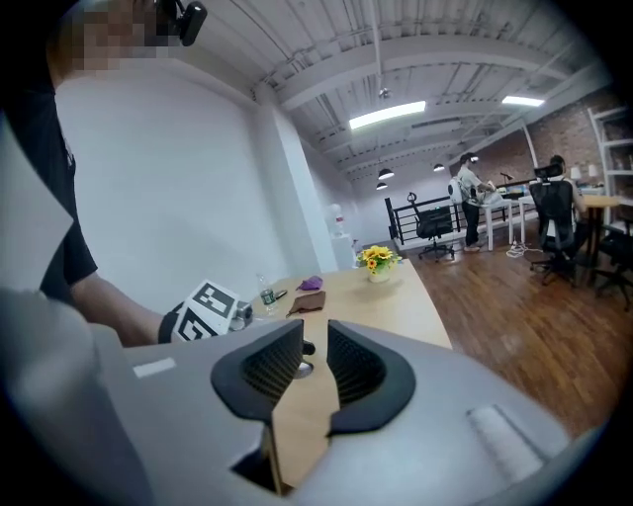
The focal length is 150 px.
The Euclidean distance from the surface at (395, 163) to the surface at (395, 151) measures seventy-two centimetres.
As the crow flies, the surface at (253, 316) to the surface at (386, 323) is forty-one centimetres.
Between the surface at (231, 301) and the surface at (375, 160), the nearer to the camera turns out to be the surface at (231, 301).
Of the surface at (386, 323) and the surface at (395, 151), the lower depth value goes to the surface at (386, 323).
